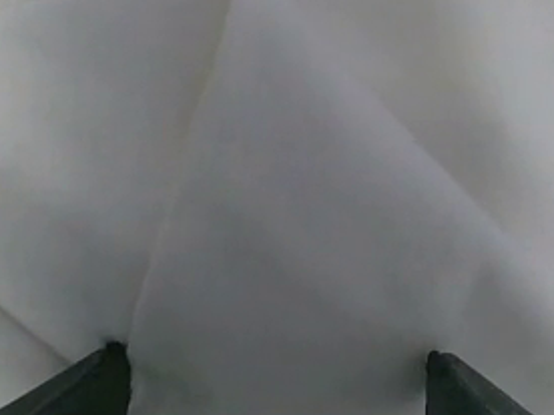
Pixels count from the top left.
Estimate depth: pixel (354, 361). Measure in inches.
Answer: 5.8
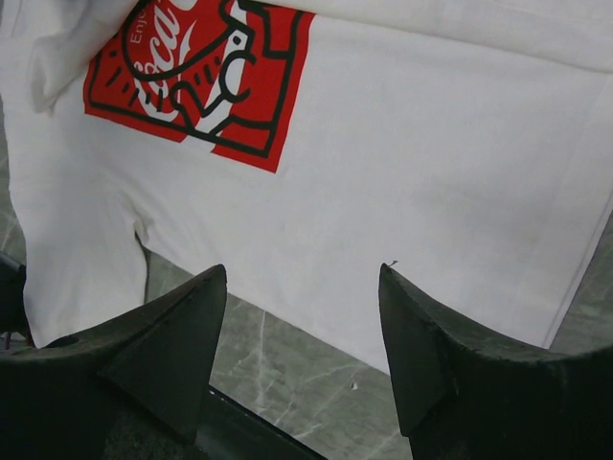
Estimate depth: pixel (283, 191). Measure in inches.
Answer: 12.2
